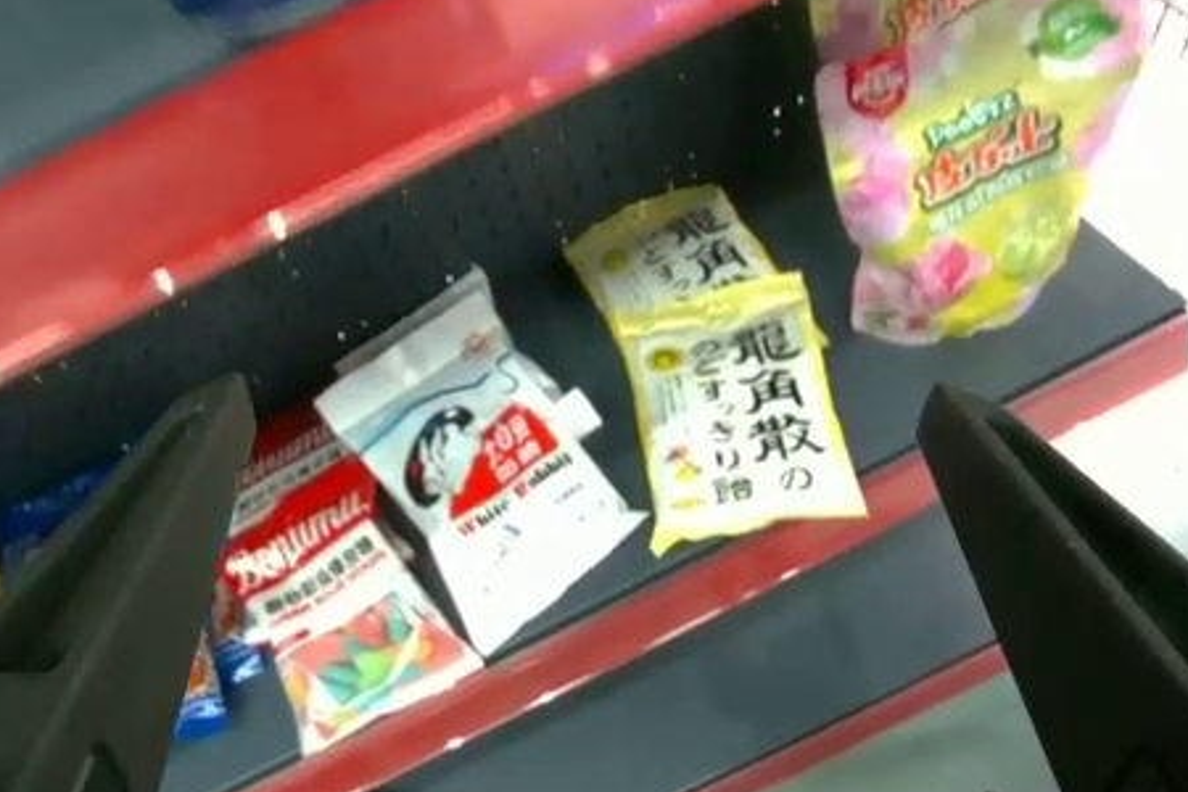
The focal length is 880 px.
Assuming x increases rightward, does the pink-green pouch have a smaller x-coordinate than the image's centre pixel? Answer: no
Is the pink-green pouch's pixel x-coordinate less than half the image width? Answer: no
